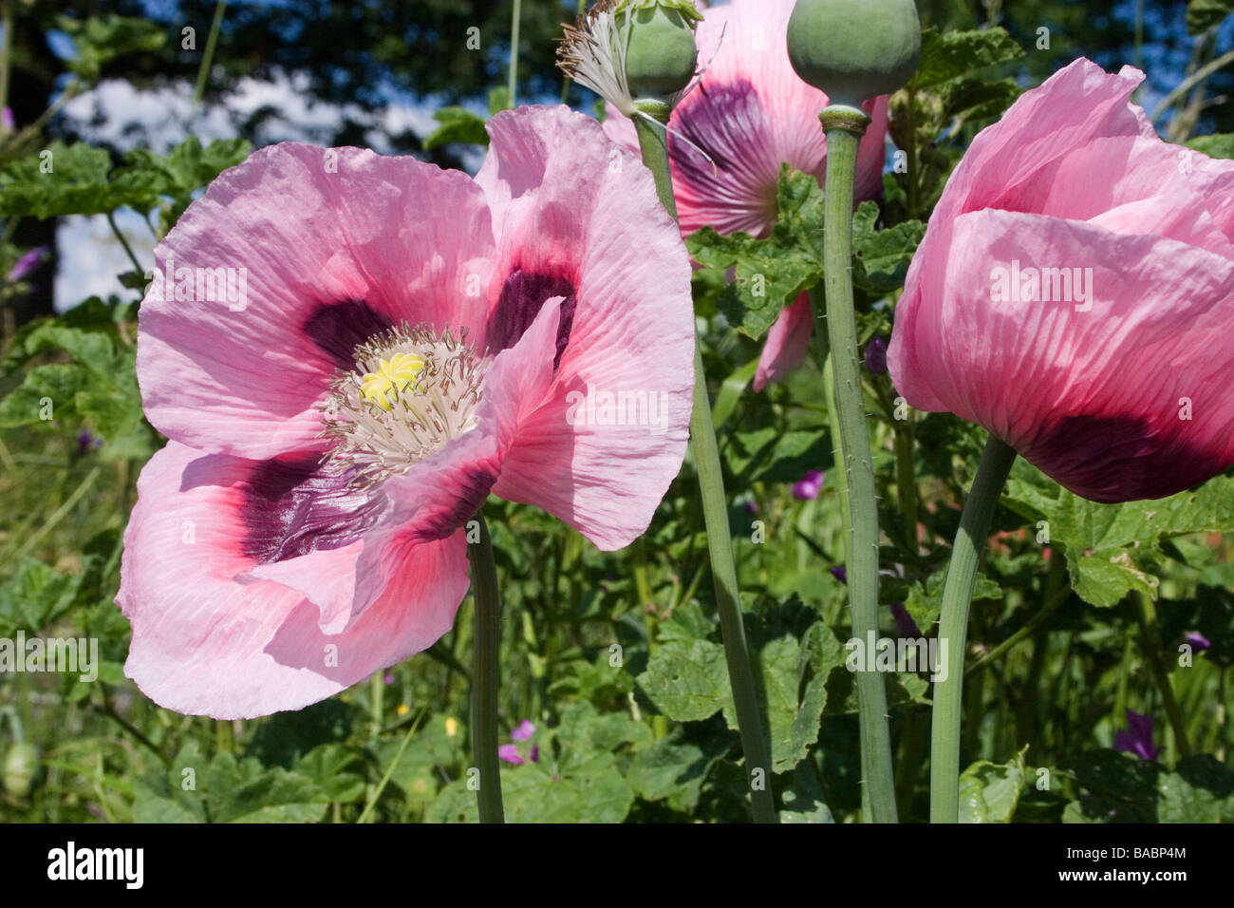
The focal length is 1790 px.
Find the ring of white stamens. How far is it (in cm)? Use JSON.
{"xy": [402, 401], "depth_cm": 29.5}
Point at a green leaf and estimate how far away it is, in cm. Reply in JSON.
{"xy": [769, 257], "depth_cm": 34.1}
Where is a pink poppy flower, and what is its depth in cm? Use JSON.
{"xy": [389, 399], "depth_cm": 29.3}
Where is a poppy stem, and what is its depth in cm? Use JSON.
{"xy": [717, 517], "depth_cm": 27.5}
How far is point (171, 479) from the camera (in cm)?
29.9
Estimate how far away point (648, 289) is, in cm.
25.9
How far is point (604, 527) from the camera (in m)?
0.264
